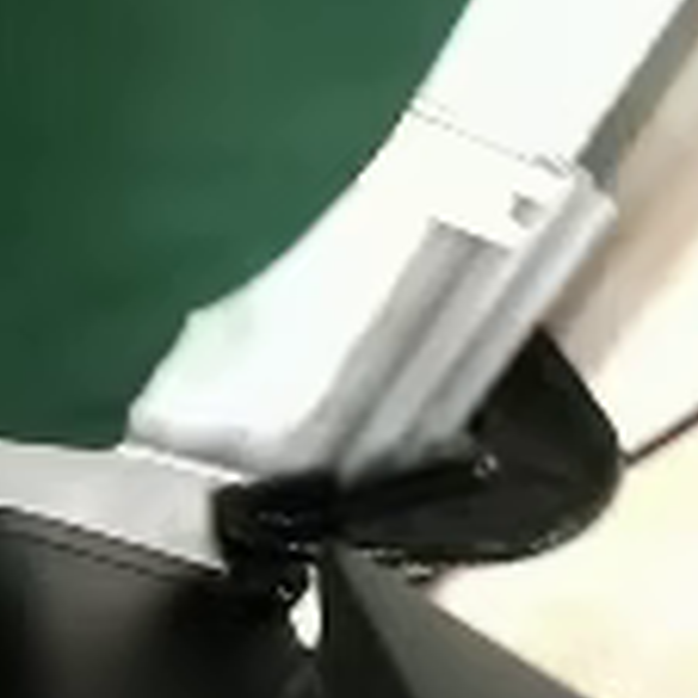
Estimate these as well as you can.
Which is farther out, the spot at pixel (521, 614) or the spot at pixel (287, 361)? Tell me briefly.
Farther: the spot at pixel (521, 614)
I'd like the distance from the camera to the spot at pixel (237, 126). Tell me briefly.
345 mm from the camera.
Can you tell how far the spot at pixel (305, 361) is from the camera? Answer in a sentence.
I'd estimate 410 mm.
